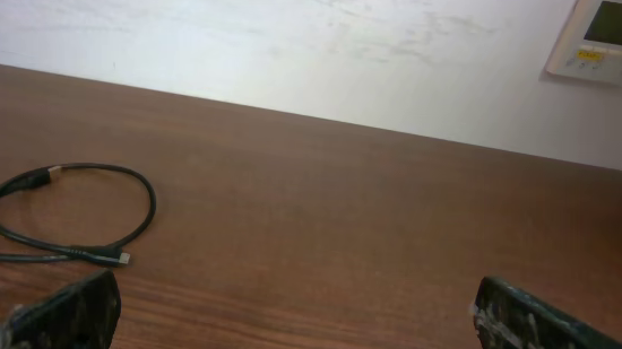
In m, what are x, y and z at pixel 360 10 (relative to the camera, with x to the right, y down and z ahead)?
(0.073, -0.244, 0.539)

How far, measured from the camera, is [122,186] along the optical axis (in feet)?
1.280

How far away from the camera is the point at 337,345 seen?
0.275 meters

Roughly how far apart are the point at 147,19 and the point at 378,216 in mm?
466

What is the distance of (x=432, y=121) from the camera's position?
62.0 cm

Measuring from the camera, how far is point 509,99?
0.592 meters

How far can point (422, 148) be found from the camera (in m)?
0.592

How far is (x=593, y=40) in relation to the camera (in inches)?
20.85

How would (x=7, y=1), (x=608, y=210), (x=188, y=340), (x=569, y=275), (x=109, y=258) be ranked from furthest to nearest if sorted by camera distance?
(x=7, y=1)
(x=608, y=210)
(x=569, y=275)
(x=109, y=258)
(x=188, y=340)

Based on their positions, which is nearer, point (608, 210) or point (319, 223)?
point (319, 223)

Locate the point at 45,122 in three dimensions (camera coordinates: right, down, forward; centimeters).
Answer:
(-35.5, -7.0, 47.4)

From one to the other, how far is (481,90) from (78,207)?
22.72 inches

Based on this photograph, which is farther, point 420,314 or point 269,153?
point 269,153

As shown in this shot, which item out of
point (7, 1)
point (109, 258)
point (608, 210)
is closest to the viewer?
point (109, 258)

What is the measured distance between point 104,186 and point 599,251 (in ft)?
1.842

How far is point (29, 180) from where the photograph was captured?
0.361 meters

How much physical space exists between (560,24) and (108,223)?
640mm

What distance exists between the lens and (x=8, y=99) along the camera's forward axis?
51.2 centimetres

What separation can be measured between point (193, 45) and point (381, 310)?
0.486m

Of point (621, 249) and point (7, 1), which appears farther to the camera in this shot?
point (7, 1)

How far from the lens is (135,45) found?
0.583 metres

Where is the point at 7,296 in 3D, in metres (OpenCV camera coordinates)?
(-0.221, 0.089, 0.261)

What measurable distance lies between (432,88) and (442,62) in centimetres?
4.3
